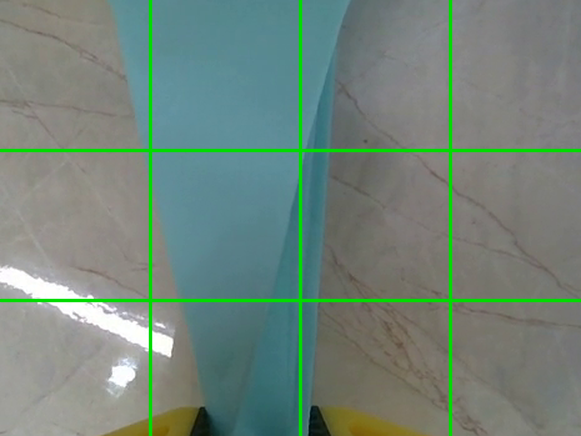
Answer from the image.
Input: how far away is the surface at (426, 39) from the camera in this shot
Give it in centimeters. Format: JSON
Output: {"value_cm": 9.4}
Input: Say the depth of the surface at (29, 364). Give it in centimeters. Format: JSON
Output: {"value_cm": 10.5}
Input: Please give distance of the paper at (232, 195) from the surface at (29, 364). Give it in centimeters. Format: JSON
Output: {"value_cm": 6.2}
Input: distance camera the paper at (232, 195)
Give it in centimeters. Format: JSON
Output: {"value_cm": 9.4}
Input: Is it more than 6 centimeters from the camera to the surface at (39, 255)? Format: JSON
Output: {"value": true}
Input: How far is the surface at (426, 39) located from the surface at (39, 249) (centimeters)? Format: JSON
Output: {"value_cm": 8.9}
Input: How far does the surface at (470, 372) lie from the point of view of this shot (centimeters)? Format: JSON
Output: {"value_cm": 9.9}
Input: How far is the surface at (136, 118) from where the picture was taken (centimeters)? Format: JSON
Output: {"value_cm": 9.8}
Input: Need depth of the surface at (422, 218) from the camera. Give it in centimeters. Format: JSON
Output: {"value_cm": 9.7}
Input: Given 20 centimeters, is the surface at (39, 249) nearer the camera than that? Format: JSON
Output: {"value": true}
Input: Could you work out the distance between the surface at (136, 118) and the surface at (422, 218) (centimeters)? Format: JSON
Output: {"value_cm": 6.0}
